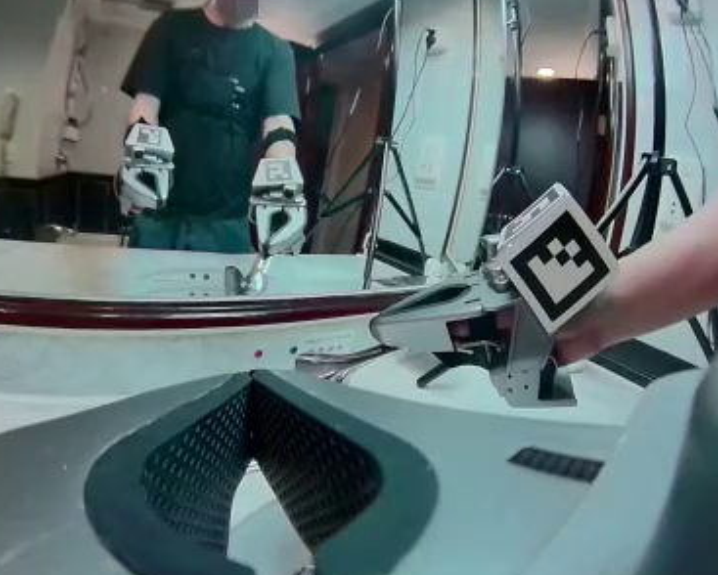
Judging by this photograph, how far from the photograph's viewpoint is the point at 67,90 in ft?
3.036

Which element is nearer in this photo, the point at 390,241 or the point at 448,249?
the point at 448,249

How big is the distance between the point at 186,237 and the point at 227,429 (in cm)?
85.1

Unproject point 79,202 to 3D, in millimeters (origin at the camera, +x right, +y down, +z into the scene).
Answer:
(-1892, -522, 1348)

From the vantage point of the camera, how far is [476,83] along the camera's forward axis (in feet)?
2.820

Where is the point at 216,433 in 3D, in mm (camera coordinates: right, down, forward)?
(-41, 48, 84)

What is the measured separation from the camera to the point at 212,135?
67.9 cm

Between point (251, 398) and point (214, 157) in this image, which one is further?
point (214, 157)

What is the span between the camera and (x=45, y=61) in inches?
23.36

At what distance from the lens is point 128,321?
0.242 meters

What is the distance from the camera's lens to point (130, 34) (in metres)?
1.085

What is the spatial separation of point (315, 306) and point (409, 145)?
912 millimetres

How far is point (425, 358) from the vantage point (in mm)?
596

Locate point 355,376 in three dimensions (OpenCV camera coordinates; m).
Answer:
(-0.003, 0.141, 0.486)

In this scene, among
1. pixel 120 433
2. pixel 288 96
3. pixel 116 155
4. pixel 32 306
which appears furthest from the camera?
pixel 116 155

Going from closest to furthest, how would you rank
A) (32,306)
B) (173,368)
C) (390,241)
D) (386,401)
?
(386,401) → (32,306) → (173,368) → (390,241)

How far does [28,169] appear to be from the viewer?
0.758m

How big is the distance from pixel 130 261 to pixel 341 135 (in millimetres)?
1522

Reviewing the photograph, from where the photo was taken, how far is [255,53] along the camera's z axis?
64.8 centimetres

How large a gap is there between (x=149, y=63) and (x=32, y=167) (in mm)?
1088

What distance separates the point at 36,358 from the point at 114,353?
89 millimetres

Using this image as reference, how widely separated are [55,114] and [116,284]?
1496 mm

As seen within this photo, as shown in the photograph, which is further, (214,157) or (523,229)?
(214,157)
